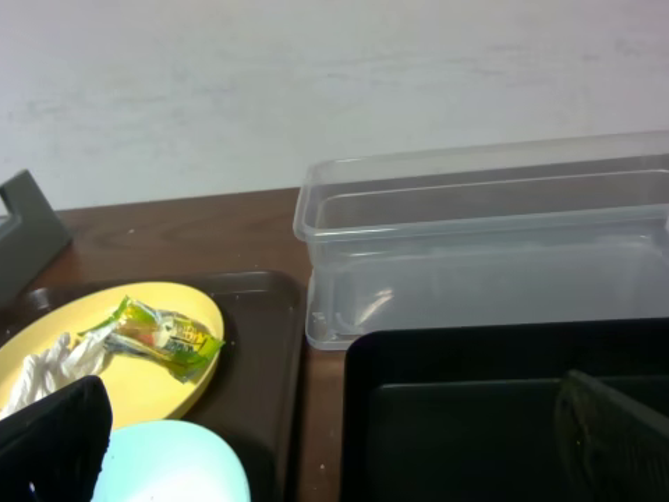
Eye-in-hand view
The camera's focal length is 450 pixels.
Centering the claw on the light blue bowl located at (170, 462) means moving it 84 mm to the left and 137 mm down.
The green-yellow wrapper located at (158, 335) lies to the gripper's left.
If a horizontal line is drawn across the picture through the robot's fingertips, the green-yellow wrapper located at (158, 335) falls above it.
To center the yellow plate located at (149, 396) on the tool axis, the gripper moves 123 mm to the left and 155 mm down.
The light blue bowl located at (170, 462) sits 245 mm from the camera.
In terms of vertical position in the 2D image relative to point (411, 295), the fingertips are further down.
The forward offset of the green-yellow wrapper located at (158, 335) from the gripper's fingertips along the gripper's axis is 225 mm.
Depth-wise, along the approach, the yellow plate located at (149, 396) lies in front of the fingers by 172 mm.
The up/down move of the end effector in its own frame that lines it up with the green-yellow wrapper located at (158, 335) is 140 mm down.
